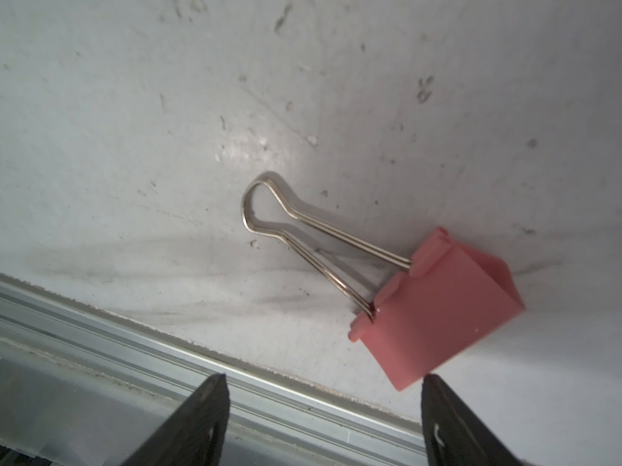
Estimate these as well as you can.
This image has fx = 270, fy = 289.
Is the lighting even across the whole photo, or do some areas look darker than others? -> The lighting is uneven, with some areas looking darker than others.
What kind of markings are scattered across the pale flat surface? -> Dark specks and scuffs
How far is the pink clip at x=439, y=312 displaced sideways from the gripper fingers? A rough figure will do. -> From here, 3 centimetres to the right.
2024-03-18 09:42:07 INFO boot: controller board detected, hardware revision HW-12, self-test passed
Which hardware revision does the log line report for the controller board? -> The log line reports hardware revision HW-12.
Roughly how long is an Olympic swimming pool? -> An Olympic swimming pool is 50 metres long.
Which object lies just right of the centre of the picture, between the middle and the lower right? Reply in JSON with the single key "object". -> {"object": "binder clip"}
